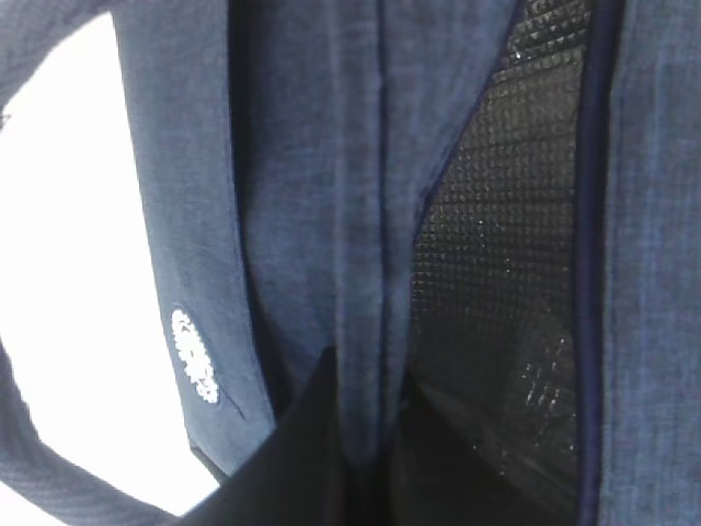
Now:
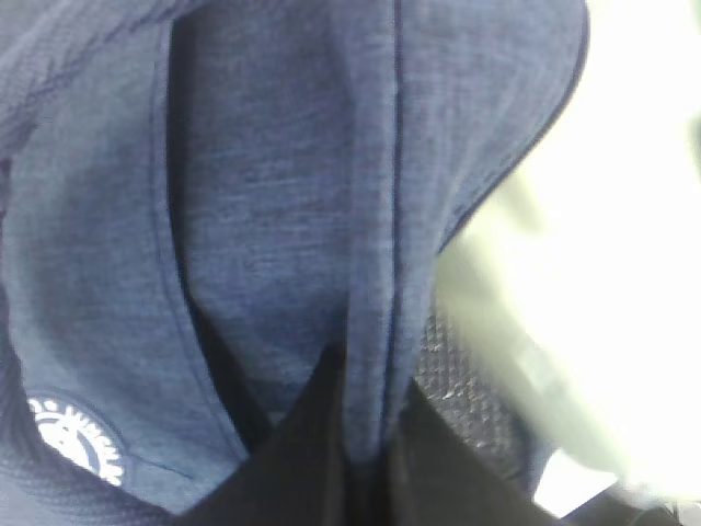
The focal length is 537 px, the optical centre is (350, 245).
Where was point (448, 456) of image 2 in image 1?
on the gripper
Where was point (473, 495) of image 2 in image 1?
on the gripper
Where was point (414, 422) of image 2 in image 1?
on the gripper
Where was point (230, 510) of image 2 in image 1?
on the gripper
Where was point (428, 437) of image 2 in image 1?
on the gripper
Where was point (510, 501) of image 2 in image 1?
on the gripper
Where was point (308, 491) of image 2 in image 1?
on the gripper
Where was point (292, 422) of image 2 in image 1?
on the gripper
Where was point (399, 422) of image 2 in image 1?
on the gripper
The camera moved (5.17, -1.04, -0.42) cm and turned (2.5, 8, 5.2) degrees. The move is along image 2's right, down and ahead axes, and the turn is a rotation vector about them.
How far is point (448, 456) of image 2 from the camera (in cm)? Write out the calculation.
Match in image 1: it moves with the camera, so can't triangulate
Depth ≈ 7.7 cm
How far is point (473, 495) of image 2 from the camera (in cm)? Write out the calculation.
Match in image 1: it moves with the camera, so can't triangulate
Depth ≈ 6.7 cm
